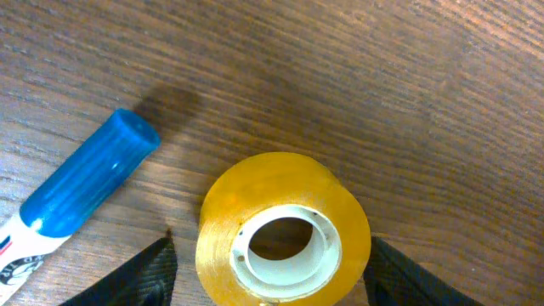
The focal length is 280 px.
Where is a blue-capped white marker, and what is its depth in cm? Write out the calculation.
Pixel: (55, 211)
Edge pixels: (43, 183), (83, 223)
Apparent size = sqrt((83 - 43)^2 + (223 - 183)^2) = 57 px
Real size: about 1.4 cm
Depth = focal length * real size / apparent size = 280 * 1.4 / 57 = 6.9 cm
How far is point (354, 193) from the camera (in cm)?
10.4
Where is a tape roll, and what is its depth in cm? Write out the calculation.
Pixel: (278, 185)
Edge pixels: (200, 229), (369, 229)
Apparent size = 369 - 200 = 169 px
Real size: about 5.0 cm
Depth = focal length * real size / apparent size = 280 * 5.0 / 169 = 8.3 cm
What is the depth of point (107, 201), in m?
0.089
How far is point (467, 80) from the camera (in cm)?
9.7
